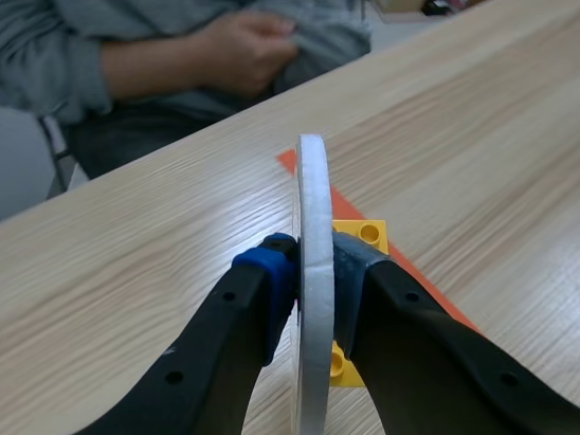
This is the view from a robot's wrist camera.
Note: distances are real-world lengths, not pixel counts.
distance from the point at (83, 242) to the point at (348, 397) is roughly 21.2 cm
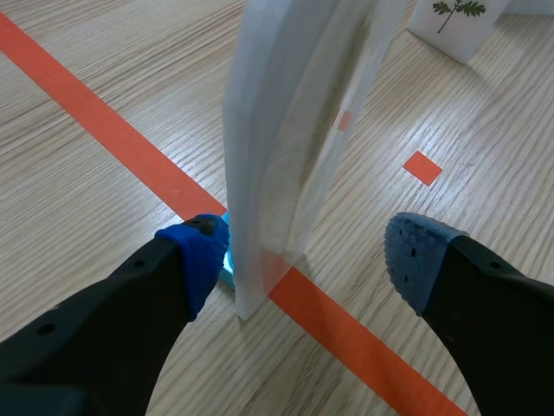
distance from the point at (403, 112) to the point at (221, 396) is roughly 20.4 cm
